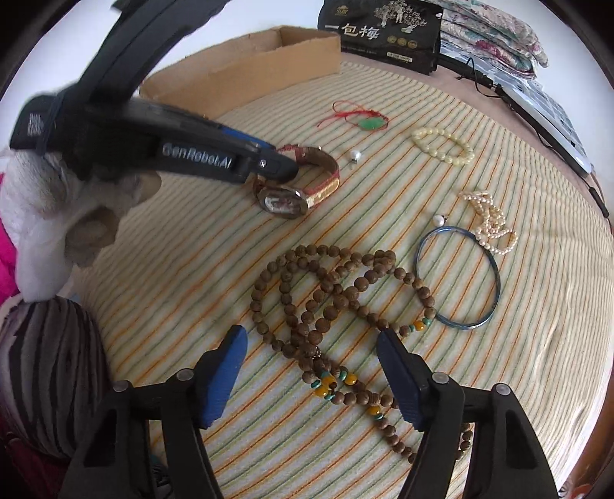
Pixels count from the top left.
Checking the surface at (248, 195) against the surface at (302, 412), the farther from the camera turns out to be the surface at (248, 195).
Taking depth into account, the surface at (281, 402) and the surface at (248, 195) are 13.9 cm apart.
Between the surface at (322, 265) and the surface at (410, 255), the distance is 5.6 cm.
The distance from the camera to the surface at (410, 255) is 13.9 cm.
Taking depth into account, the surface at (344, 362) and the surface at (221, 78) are 27.4 cm apart.
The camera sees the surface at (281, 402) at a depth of 11.0 cm.
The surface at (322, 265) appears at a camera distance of 13.9 cm.
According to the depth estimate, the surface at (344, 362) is 11.7 cm from the camera.
